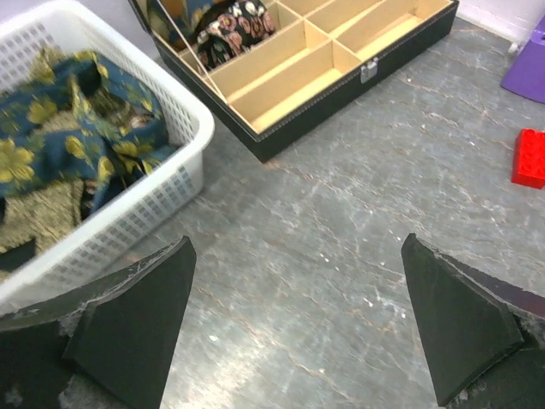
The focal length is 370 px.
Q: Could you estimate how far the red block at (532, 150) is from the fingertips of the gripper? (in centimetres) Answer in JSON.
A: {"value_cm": 36.1}
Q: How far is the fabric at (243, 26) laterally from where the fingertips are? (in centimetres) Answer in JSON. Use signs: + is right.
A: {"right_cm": -6.9}
